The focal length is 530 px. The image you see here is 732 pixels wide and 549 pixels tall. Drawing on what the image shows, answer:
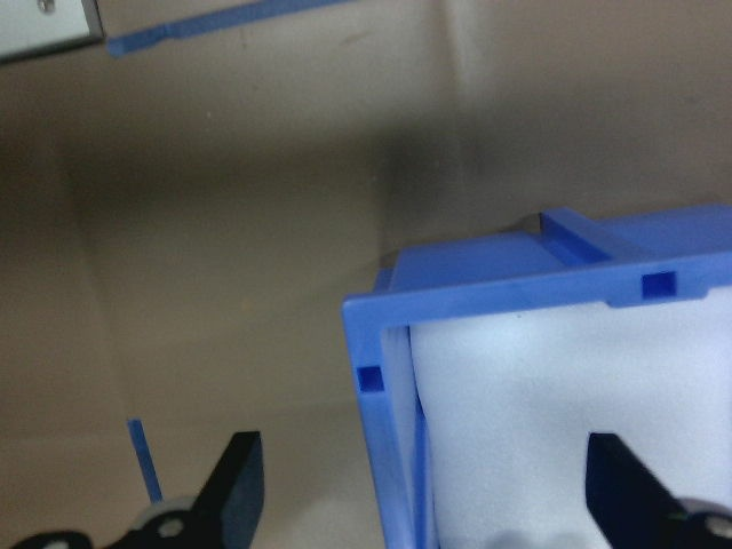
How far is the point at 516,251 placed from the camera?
26.1cm

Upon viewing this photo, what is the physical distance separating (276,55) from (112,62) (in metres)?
0.094

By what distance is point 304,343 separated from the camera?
1.077 ft

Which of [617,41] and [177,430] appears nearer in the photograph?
[617,41]

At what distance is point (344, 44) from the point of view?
0.938 ft

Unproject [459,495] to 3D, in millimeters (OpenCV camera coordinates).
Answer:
(56, 139, 333)

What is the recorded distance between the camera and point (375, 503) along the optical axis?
1.147 ft

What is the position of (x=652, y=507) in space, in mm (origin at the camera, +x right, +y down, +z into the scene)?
(57, 47, 106)

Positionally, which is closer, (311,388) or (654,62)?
(654,62)

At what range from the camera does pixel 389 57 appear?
0.936 ft

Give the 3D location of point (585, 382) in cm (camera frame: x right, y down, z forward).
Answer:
(12.5, 6.3, 30.9)

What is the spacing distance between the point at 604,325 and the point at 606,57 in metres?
0.144

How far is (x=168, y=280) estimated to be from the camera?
32.7 centimetres

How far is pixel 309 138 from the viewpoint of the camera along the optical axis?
0.982ft

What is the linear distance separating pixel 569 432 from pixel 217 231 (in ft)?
0.795

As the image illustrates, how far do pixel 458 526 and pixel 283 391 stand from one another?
142 mm

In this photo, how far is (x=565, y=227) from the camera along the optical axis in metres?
0.254

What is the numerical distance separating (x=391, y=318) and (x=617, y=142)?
0.602 ft

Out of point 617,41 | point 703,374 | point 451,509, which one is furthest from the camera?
point 451,509

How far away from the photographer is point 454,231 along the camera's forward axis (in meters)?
0.304

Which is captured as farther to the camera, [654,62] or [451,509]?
[451,509]

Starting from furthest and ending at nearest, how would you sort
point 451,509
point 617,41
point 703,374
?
1. point 451,509
2. point 703,374
3. point 617,41

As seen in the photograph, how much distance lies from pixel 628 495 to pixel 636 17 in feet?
0.819
